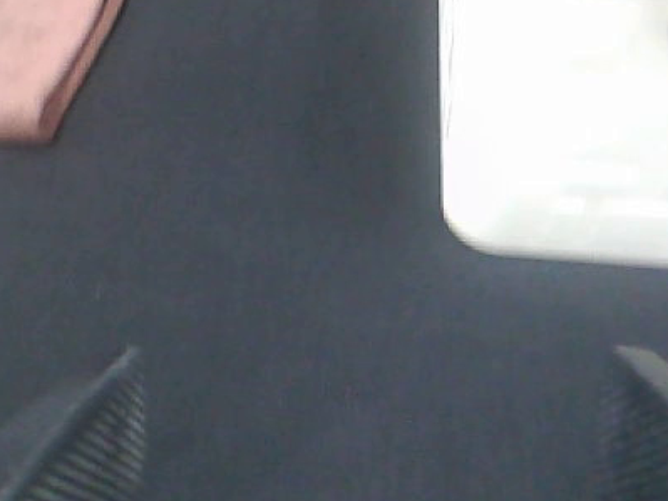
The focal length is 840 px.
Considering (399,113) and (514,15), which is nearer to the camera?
(514,15)

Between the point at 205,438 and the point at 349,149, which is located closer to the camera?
the point at 205,438

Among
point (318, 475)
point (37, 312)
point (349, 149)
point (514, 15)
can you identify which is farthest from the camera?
point (349, 149)

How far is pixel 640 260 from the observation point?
45.2 centimetres

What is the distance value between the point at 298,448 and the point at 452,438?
0.235 feet

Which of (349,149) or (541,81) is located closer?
(541,81)

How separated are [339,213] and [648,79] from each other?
19.2 cm

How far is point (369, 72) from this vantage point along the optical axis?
21.41 inches

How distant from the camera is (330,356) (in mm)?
422

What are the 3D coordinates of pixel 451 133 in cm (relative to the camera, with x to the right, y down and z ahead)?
(6.2, -6.2, 43.5)

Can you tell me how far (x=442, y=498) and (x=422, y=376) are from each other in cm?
5.9

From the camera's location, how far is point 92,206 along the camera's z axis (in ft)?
1.558

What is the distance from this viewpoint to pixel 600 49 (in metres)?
0.329

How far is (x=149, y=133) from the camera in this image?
50.9 cm

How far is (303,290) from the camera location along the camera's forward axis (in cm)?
44.3

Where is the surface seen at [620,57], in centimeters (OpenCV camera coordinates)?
(11.6, -7.8, 33.2)

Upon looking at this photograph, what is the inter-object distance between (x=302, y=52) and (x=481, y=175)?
19.4 cm

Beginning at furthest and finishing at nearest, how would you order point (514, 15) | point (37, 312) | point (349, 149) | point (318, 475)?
point (349, 149) → point (37, 312) → point (318, 475) → point (514, 15)

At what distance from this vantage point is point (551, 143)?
0.380 meters

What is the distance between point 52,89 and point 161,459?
247 millimetres

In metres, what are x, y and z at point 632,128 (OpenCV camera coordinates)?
(0.132, -0.054, 0.365)

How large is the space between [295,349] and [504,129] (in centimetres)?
15.0

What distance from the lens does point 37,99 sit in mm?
505
